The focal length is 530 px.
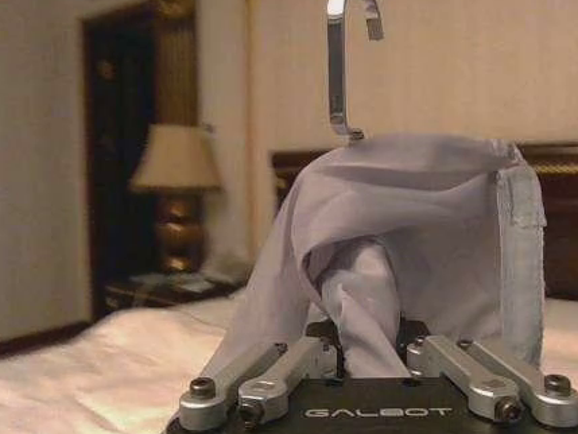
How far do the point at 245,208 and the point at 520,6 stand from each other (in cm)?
156.1

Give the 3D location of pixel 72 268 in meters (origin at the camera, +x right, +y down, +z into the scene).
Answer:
(-1.450, 0.348, 3.690)

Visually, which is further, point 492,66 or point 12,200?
point 12,200

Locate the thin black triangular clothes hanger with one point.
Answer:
(336,62)

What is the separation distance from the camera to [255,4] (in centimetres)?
259.7

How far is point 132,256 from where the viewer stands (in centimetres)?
362.2

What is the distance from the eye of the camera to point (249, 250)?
273.9cm

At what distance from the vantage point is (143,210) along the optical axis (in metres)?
3.524

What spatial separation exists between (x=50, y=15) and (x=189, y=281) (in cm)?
216.9

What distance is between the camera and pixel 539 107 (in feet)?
5.874

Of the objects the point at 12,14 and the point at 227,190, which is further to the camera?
the point at 12,14

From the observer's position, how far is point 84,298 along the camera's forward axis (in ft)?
12.348

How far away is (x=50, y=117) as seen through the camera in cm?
353.7

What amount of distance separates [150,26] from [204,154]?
3.610 ft

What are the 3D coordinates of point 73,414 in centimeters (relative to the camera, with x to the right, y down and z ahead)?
(-44.3, 40.8, 113.4)

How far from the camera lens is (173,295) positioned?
7.494 feet

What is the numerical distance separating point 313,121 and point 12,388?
159.4 centimetres
